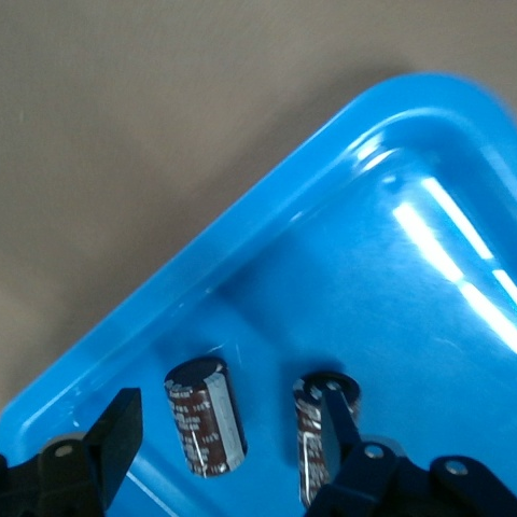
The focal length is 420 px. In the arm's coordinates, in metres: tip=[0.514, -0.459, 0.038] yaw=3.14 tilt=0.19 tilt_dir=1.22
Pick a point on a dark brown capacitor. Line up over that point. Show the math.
Dark brown capacitor: at (196, 387)
Spot straight below the gripper: (241, 366)
Error right in the picture ~ -0.018 m
Error up in the picture ~ 0.002 m
Picture right, in the arm's axes = (cos(yaw), sin(yaw)) = (cos(3.14), sin(3.14)) = (-1.000, 0.002)
Picture up, in the arm's axes = (-sin(yaw), cos(yaw)) = (-0.002, -1.000)
Move = error right * picture right + error up * picture up = -0.018 * (-1.000, 0.002) + 0.002 * (-0.002, -1.000) = (0.018, -0.002) m
Target = tip + move = (0.514, -0.459) + (0.018, -0.002) = (0.532, -0.461) m
Length of the move = sqrt(0.018**2 + (-0.002)**2) = 0.018 m
Already lined up (within 0.02 m)? 0.018 < 0.02, so yes
